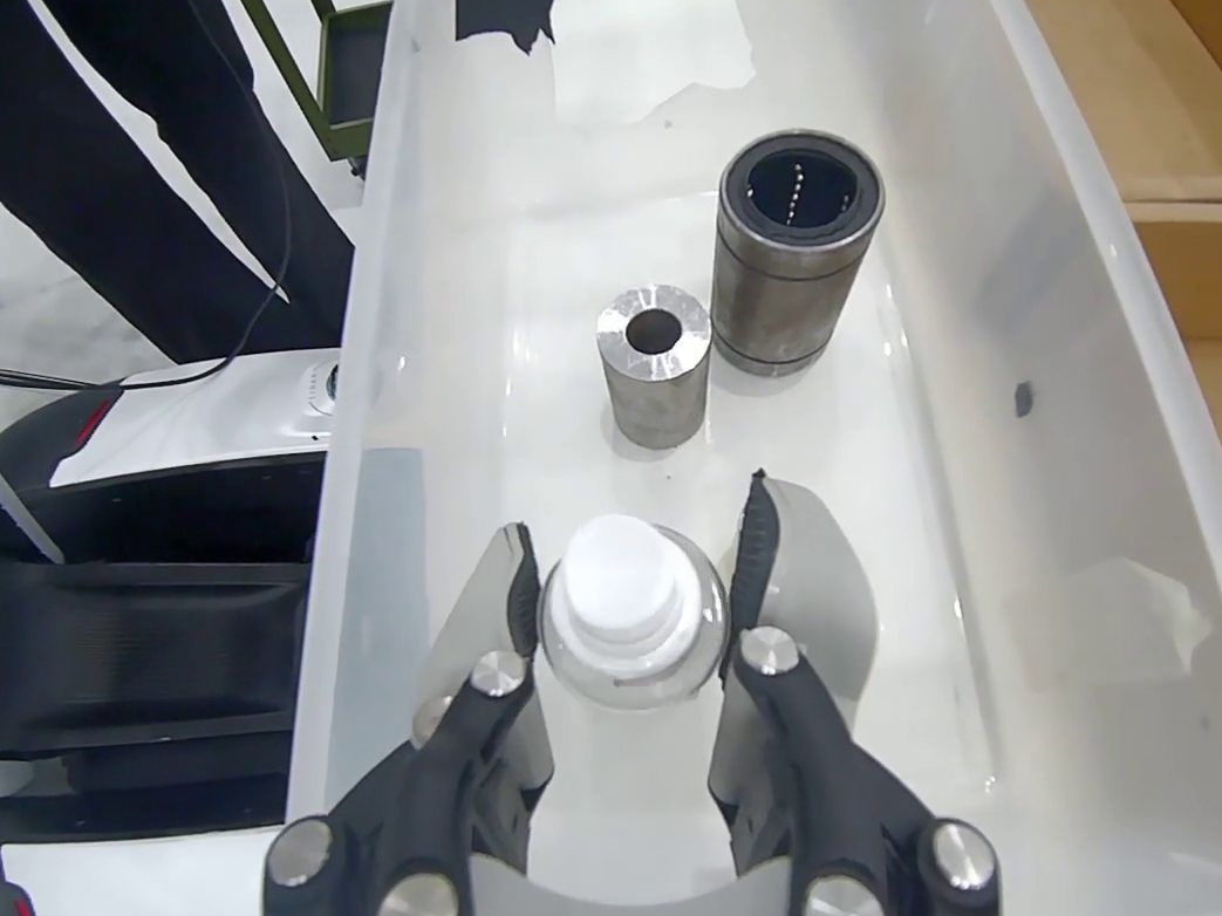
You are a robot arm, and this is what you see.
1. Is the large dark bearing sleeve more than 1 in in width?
yes
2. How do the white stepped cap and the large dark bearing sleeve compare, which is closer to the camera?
The white stepped cap is closer to the camera.
